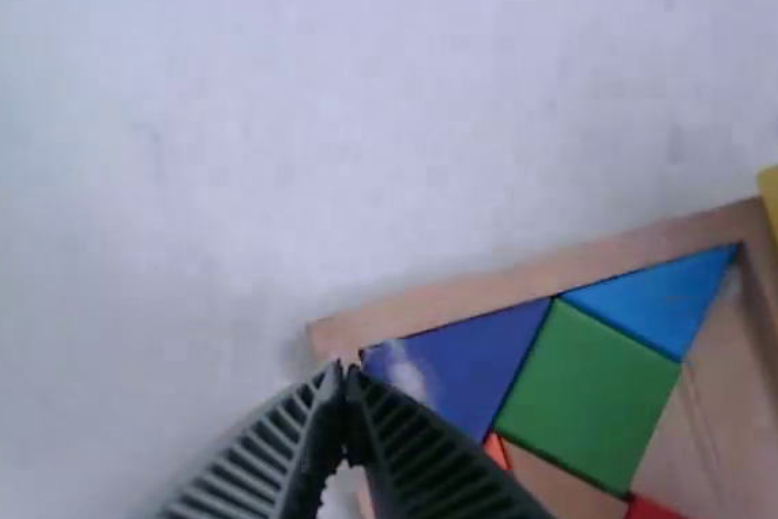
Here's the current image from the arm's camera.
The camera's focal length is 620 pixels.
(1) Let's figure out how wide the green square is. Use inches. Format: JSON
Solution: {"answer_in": 1.3}
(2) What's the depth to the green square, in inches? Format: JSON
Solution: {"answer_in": 5.5}
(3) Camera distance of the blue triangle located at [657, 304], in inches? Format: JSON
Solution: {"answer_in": 5.6}
